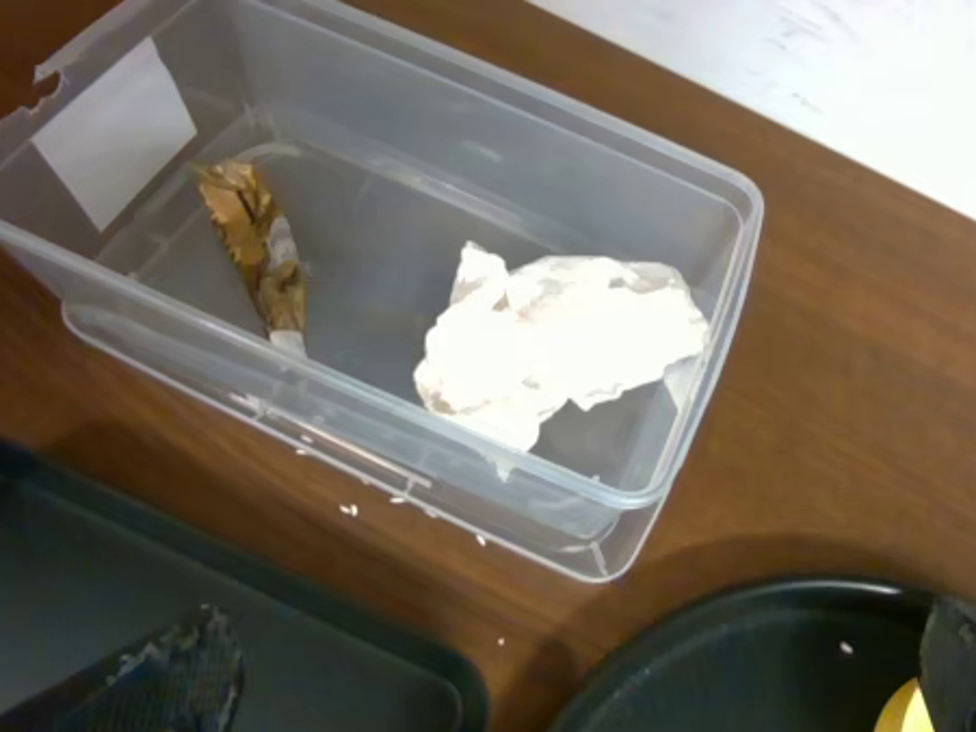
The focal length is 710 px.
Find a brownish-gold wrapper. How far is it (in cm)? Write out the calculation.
Pixel: (245, 213)
Edges: (239, 266), (292, 240)
Size in pixels = √((292 − 239)² + (266 − 240)²) = 59 px
True size ≈ 3.3 cm
Distance from the camera = focal length × true size ÷ size in pixels = 710 × 3.3 ÷ 59 = 39.7 cm
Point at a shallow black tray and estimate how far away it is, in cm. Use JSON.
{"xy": [44, 570], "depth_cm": 30.9}
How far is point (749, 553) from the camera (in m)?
0.38
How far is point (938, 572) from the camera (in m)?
0.39
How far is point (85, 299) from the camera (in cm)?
33.3
